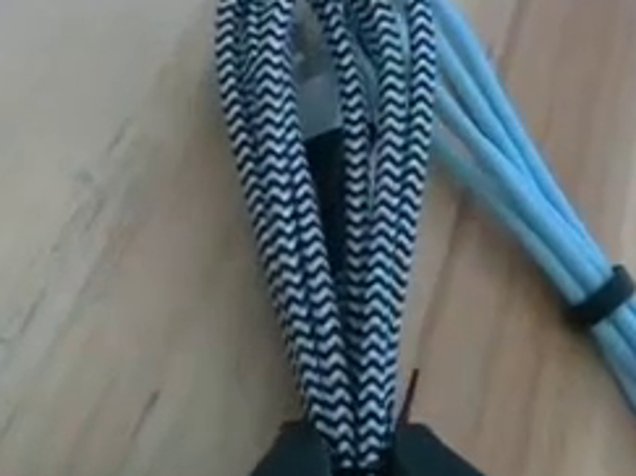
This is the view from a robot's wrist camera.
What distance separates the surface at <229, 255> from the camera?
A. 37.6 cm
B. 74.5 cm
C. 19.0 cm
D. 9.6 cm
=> D.
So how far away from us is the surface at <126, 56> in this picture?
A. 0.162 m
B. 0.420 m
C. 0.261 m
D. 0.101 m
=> D.
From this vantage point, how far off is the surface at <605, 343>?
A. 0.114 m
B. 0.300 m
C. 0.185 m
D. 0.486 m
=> A.
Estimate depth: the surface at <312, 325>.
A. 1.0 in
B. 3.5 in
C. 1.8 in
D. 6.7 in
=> B.
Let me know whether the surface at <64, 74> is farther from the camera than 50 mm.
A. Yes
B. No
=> A.
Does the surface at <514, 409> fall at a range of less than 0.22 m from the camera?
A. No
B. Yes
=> B.
